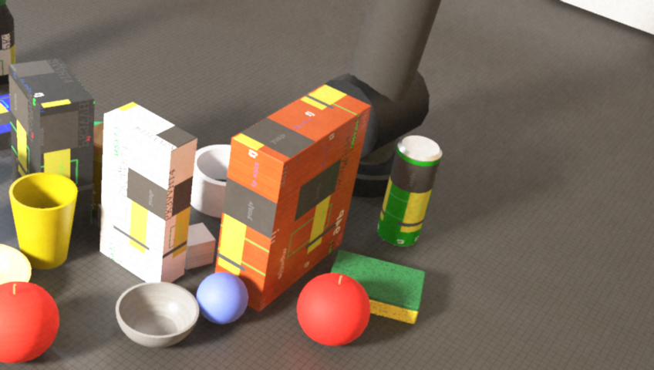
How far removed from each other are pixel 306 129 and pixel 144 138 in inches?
6.43

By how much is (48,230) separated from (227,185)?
0.195 m

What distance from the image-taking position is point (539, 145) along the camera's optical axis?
138.5cm

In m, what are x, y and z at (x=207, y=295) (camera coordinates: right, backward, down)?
(-0.122, -0.921, 0.113)

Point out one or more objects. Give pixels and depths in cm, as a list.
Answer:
- box [146,193]: 92.4 cm
- sponge [384,284]: 100.8 cm

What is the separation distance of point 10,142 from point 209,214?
0.276 meters

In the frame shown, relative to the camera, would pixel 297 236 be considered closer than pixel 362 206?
Yes

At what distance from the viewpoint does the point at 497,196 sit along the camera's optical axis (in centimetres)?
124.4

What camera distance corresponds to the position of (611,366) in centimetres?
99.6

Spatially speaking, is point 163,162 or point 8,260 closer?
point 163,162

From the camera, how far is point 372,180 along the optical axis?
1.170 meters

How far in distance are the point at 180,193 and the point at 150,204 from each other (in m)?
0.033

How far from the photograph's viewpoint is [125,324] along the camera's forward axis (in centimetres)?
88.1

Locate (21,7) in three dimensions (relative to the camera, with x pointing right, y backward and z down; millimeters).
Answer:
(-501, -1482, -292)

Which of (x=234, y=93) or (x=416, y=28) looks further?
(x=234, y=93)

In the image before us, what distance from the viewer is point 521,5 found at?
6.111ft

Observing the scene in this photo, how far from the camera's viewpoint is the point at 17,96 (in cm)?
98.4

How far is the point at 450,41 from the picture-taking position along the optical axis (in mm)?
1654
